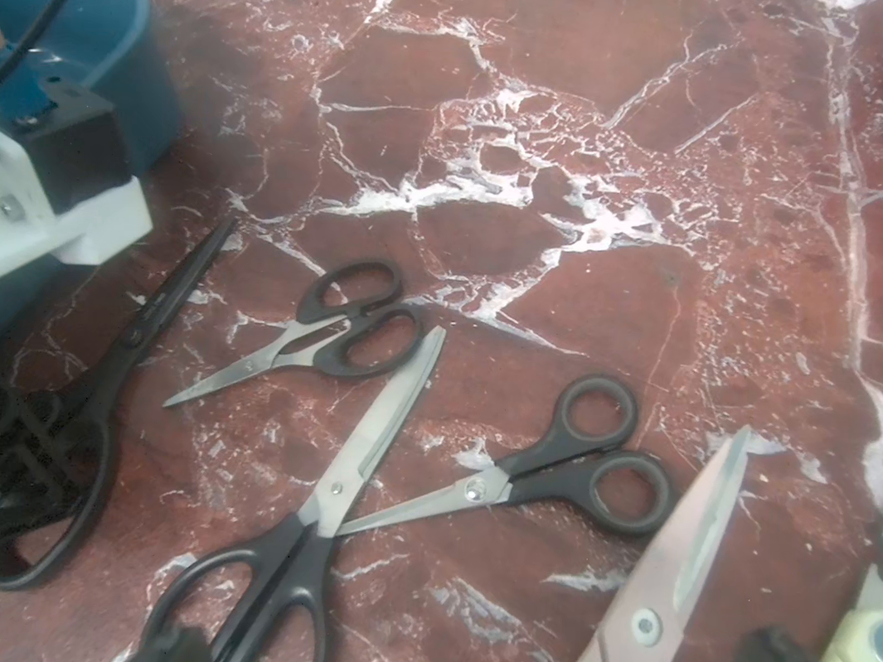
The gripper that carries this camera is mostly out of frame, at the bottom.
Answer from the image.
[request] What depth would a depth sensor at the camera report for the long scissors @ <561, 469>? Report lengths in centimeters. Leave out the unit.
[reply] 22.7
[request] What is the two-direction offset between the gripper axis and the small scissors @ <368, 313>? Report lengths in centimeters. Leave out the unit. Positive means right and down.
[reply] -5.0, 2.3
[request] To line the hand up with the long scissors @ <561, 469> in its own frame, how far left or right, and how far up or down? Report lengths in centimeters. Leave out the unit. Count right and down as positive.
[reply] 3.6, 5.9
